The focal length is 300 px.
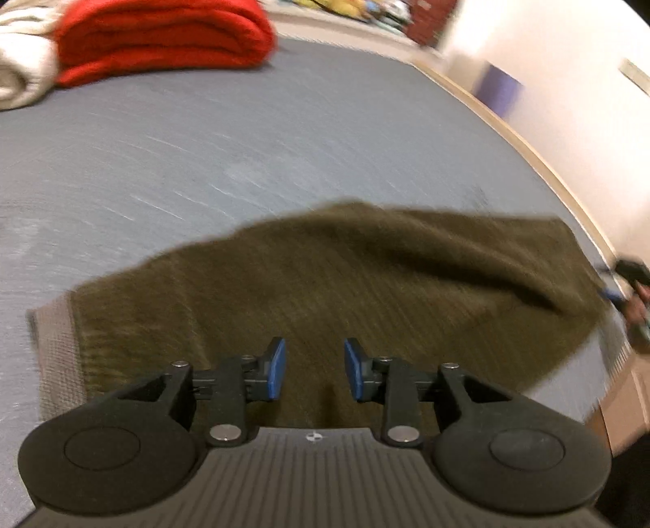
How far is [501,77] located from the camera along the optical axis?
3.363ft

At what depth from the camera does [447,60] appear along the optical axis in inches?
49.81

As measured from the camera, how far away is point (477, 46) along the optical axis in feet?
3.882

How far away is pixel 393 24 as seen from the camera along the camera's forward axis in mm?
1193

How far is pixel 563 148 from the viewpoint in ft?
3.150

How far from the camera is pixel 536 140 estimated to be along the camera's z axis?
1074mm

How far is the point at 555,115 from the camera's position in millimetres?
945

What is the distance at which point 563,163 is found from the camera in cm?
97.7
